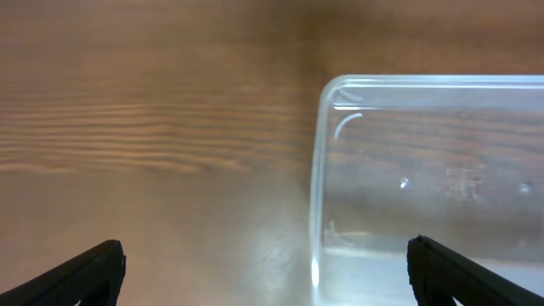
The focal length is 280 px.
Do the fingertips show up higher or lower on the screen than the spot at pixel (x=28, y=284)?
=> higher
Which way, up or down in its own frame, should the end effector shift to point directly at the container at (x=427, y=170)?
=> down
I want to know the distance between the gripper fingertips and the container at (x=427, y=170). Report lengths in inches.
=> 10
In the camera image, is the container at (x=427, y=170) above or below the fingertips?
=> above
